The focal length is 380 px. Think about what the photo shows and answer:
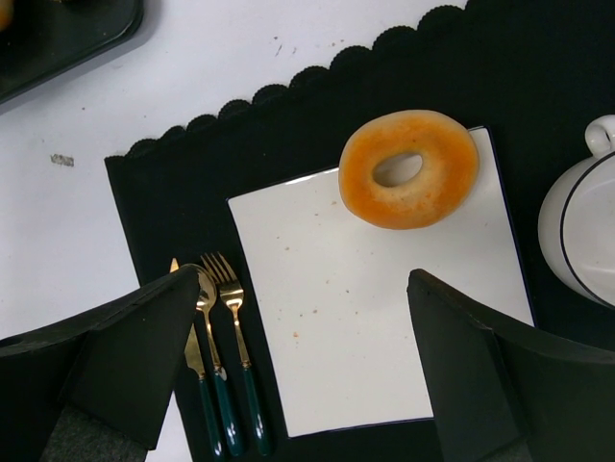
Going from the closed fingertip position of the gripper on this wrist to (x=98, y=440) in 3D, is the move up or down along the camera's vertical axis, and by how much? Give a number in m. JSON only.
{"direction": "down", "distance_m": 0.027}

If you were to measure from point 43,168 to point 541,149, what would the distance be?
1.563ft

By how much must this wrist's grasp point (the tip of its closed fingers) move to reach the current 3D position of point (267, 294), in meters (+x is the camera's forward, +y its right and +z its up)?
(0.177, -0.036, -0.038)

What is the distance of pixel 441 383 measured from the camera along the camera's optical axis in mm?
111

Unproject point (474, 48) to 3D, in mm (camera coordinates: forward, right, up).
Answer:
(286, 121, 137)

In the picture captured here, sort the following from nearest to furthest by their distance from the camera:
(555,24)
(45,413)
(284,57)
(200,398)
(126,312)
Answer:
(45,413)
(126,312)
(555,24)
(284,57)
(200,398)

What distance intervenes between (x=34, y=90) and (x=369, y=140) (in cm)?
37.7

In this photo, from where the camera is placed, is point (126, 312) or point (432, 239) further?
point (432, 239)

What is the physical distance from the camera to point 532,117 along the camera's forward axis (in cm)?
27.7

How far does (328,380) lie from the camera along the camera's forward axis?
319mm

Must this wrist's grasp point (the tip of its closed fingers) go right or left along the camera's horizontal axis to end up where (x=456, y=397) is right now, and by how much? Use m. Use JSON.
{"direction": "right", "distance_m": 0.043}

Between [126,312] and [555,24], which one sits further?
[555,24]

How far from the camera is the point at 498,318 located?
0.094 metres

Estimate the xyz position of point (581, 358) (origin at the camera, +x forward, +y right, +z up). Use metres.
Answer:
(0.061, 0.044, -0.021)

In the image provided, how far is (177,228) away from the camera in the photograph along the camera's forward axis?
0.357 m

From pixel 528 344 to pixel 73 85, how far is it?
0.462 m

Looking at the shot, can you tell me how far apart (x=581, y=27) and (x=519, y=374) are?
0.301m

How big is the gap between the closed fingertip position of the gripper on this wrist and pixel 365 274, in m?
0.168

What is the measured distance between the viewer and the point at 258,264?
32.5 cm

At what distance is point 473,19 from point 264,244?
24.2cm

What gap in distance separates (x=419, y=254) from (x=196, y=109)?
24.1 cm

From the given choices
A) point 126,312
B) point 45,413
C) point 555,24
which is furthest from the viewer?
point 555,24

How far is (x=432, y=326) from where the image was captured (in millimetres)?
119

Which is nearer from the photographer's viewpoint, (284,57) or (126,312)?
(126,312)

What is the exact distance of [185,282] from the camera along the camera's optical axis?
134 mm

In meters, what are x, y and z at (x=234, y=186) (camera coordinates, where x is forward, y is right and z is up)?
(0.340, -0.073, 0.038)

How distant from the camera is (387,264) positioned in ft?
0.999
